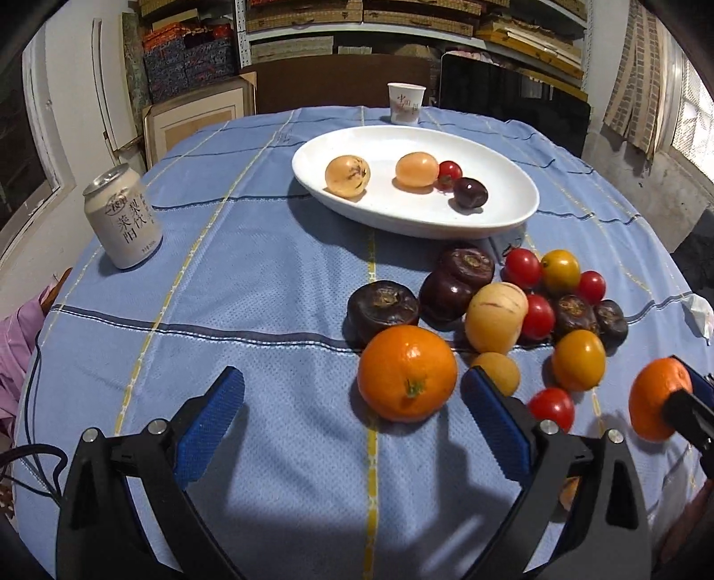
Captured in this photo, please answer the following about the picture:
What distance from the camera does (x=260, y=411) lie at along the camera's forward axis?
12.9 cm

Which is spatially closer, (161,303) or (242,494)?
(242,494)

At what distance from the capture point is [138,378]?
0.442 ft

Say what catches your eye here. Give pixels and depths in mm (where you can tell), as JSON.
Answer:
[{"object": "orange", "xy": [407, 374], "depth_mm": 104}, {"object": "drink can", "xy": [122, 217], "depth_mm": 166}, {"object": "table", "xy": [250, 290], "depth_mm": 183}, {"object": "white oval plate", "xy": [499, 222]}, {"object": "paper cup", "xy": [405, 103], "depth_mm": 411}]

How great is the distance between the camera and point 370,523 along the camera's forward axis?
92 millimetres

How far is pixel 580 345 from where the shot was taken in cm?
11.5

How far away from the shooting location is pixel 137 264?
20.6 centimetres

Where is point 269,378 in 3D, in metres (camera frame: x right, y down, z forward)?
(-0.046, 0.047, 0.143)

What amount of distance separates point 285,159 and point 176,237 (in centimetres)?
18.2

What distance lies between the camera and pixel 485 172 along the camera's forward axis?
0.287m

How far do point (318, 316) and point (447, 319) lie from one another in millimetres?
79

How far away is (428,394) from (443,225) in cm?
11.1

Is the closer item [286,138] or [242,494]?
[242,494]

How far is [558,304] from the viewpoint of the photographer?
0.501 feet

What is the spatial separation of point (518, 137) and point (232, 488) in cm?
75.1

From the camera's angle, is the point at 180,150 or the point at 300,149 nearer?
the point at 300,149

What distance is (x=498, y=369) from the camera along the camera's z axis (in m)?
0.119

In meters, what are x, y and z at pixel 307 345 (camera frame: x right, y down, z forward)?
(-0.026, 0.030, 0.154)
